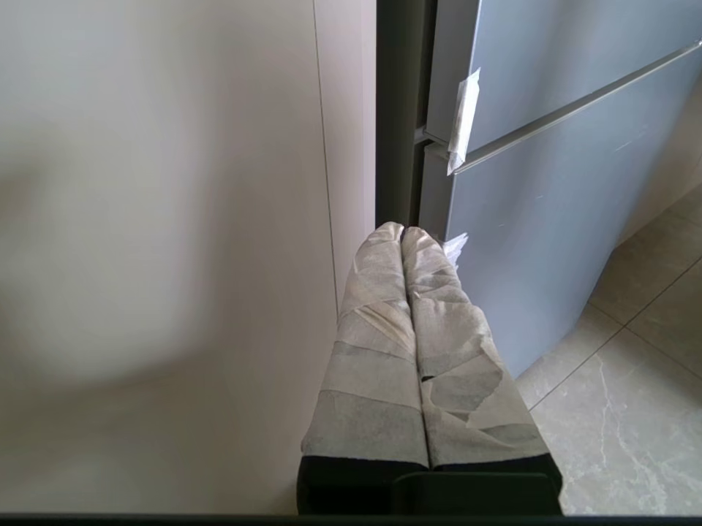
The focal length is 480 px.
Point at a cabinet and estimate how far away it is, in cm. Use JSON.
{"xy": [110, 219], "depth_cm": 37.6}
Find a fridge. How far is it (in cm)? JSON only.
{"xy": [548, 241], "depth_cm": 77.9}
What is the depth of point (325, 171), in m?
0.501
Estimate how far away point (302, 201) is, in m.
0.504
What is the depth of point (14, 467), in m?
0.451
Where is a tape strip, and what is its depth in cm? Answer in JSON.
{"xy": [462, 117], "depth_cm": 46.3}
